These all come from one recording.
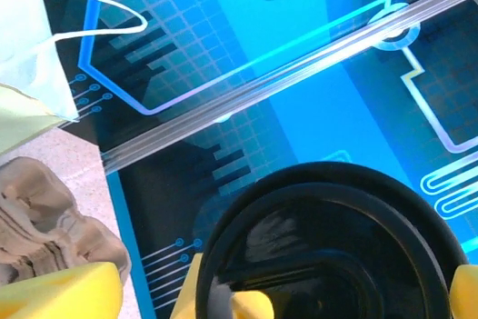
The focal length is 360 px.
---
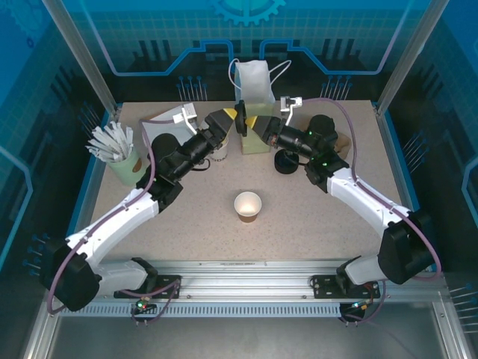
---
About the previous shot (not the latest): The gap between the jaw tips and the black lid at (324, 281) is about 2 centimetres.
